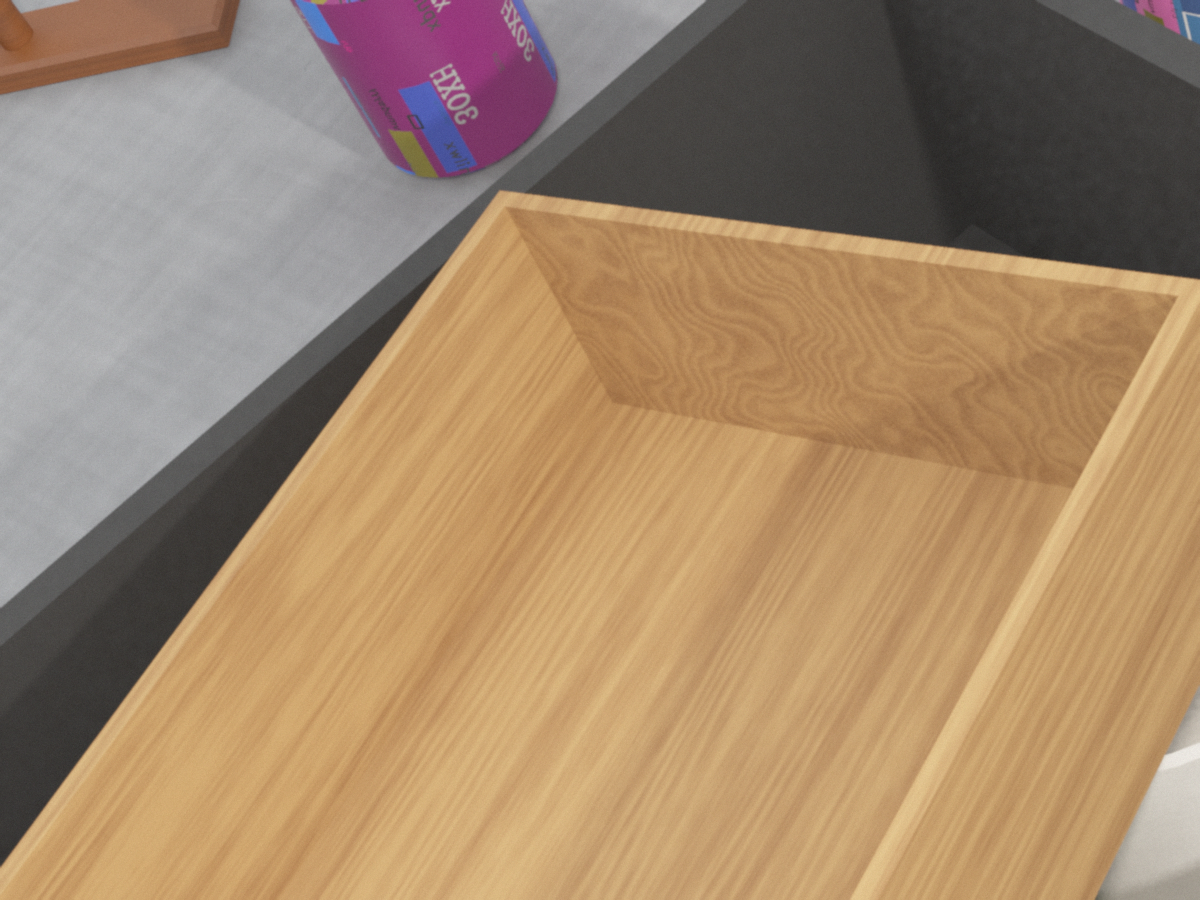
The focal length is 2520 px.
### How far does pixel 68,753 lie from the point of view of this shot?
It's roughly 22.7 inches from the lens.

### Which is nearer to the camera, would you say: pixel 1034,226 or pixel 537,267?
Pixel 537,267 sits closer.

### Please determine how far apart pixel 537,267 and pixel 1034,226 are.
Estimated: 6.1 inches.

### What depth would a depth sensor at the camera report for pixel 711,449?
Maybe 22.3 inches.

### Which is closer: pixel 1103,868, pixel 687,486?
I'd say pixel 1103,868.

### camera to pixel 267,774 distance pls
Pixel 267,774 sits about 20.3 inches away.

